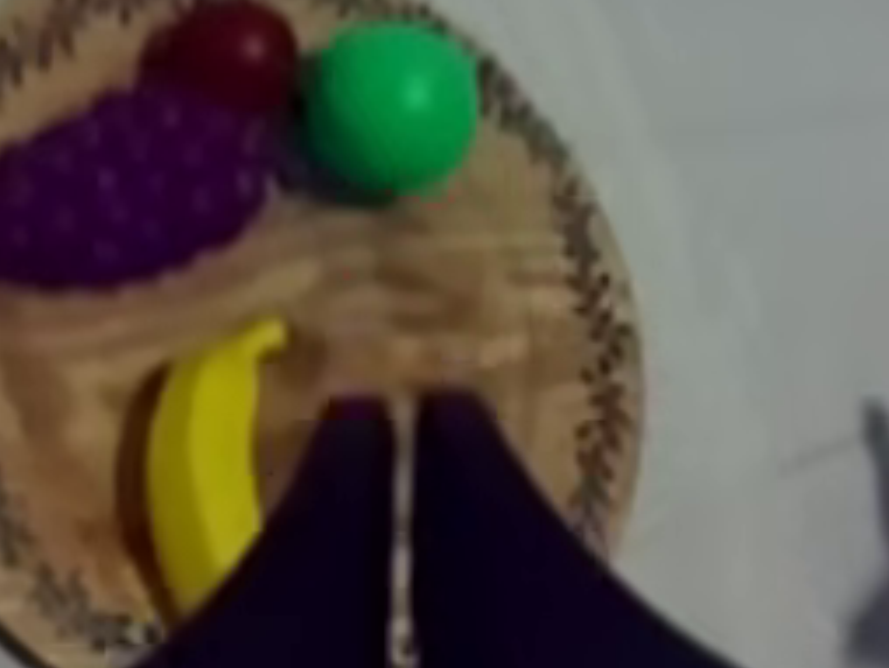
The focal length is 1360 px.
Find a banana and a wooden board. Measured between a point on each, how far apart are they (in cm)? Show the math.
Banana: pixel (201, 431), depth ≈ 44.6 cm
Wooden board: pixel (463, 285), depth ≈ 56.2 cm
Gap across the image ≈ 10.3 cm
Depth gap = 56.2 - 44.6 = 11.6 cm
Total distance = sqrt(gap across the image^2 + depth gap^2) = sqrt(10.3^2 + 11.6^2) = 15.5 cm
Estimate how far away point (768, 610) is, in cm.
57.3
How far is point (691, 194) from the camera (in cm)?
65.7
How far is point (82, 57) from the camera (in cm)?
51.2
